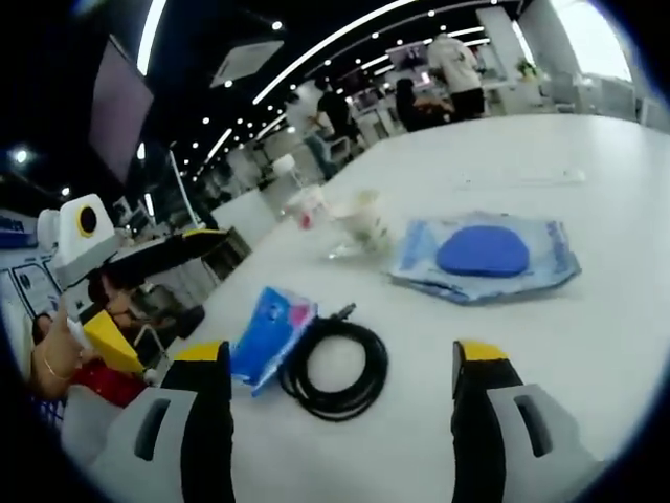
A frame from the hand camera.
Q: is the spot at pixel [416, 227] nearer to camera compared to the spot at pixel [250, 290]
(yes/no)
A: yes
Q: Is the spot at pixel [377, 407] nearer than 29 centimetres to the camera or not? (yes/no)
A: yes
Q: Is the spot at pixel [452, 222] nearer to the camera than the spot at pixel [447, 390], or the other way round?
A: spot at pixel [447, 390]
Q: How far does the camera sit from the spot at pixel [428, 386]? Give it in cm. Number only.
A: 14.3
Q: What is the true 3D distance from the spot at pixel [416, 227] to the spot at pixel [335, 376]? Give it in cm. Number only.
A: 20.5
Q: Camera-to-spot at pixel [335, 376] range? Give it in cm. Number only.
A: 19.0
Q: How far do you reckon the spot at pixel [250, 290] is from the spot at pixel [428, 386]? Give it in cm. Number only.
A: 36.5
